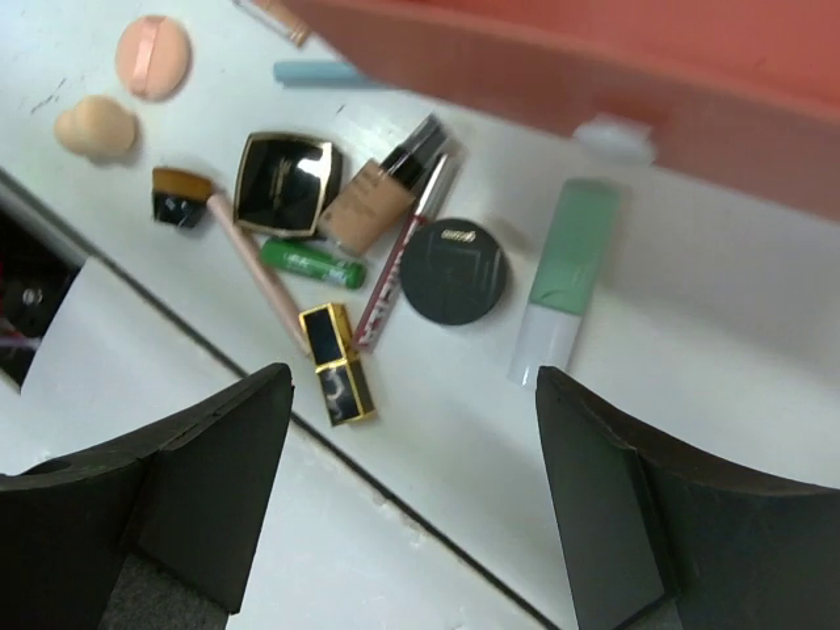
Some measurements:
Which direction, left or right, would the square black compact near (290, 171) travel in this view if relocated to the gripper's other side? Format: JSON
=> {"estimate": "right"}
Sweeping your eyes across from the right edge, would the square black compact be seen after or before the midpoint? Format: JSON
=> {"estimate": "after"}
